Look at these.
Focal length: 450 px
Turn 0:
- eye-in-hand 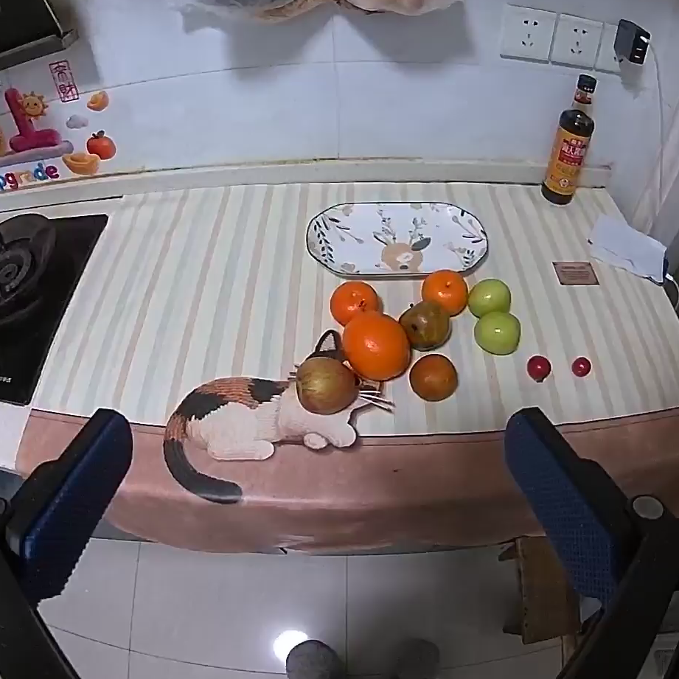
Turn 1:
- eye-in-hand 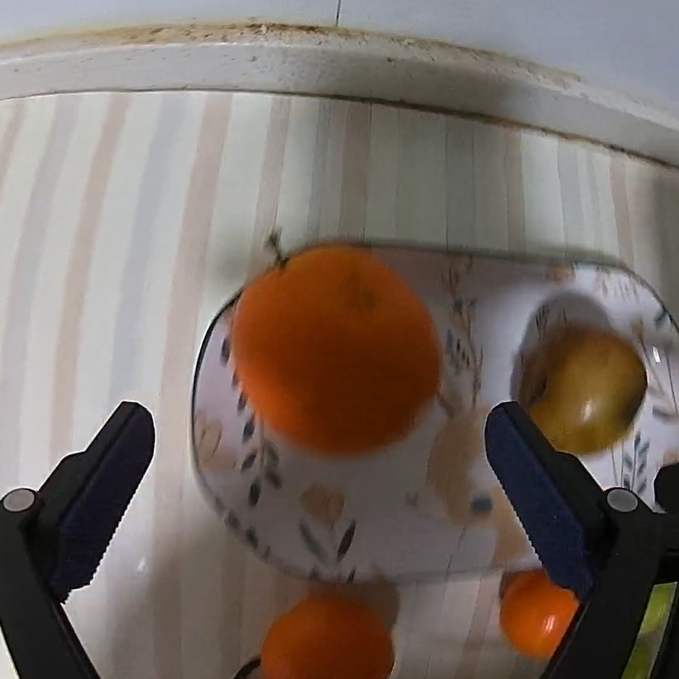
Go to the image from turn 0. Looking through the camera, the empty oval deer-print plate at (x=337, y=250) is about 71.0 centimeters away.
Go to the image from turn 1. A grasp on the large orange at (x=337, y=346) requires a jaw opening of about 7.4 centimeters.
